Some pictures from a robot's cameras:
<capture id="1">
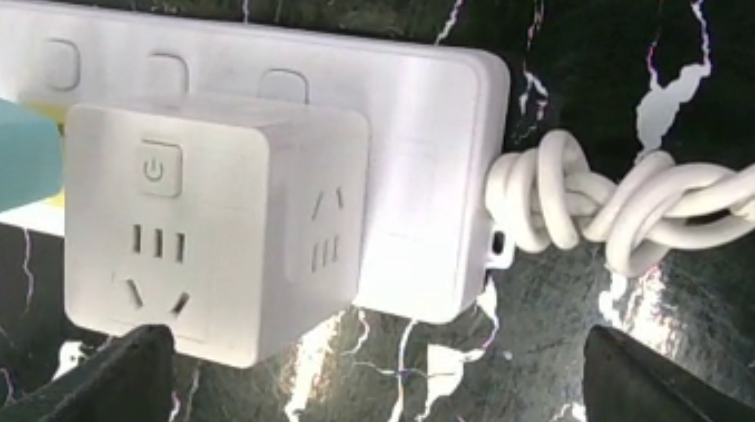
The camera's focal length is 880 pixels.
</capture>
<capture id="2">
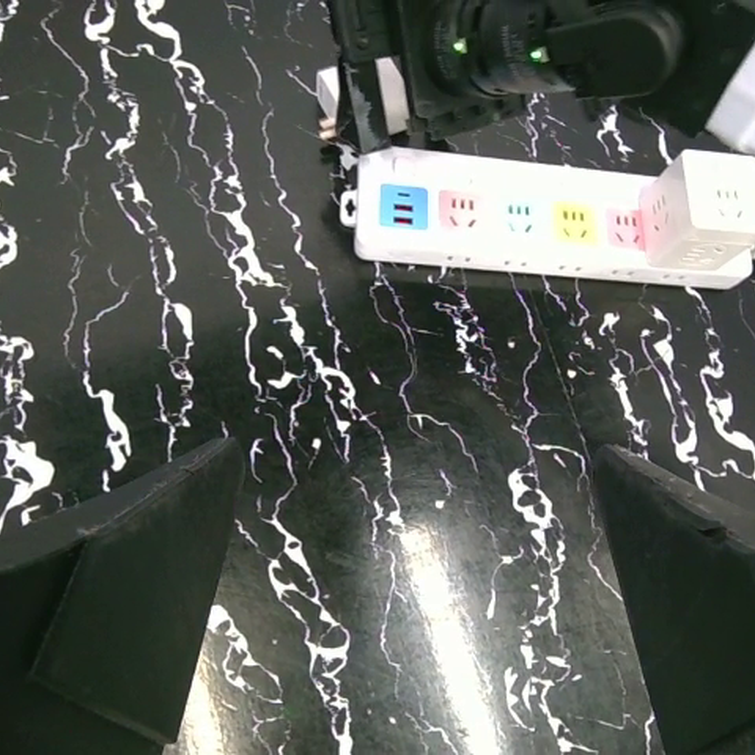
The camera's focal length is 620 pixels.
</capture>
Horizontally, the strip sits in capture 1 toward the left.
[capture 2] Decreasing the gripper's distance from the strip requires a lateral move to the right.
